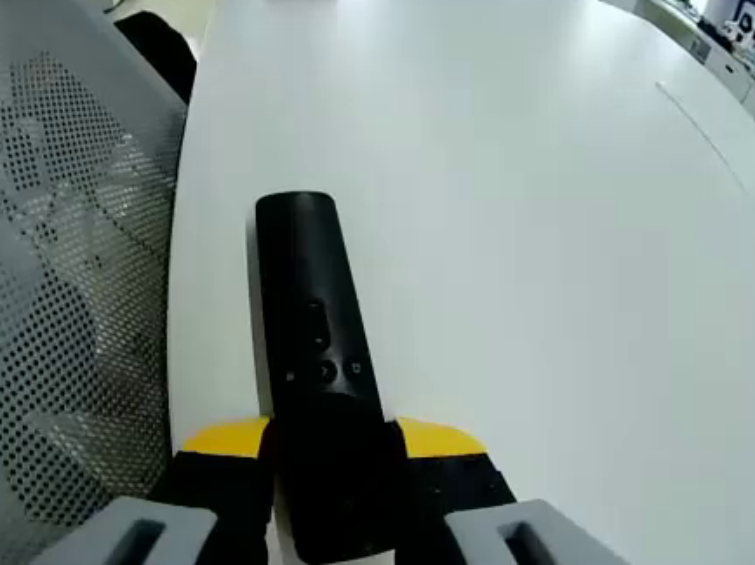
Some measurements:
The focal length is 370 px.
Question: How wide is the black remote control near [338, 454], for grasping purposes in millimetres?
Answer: 36

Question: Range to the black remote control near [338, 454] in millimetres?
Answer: 106

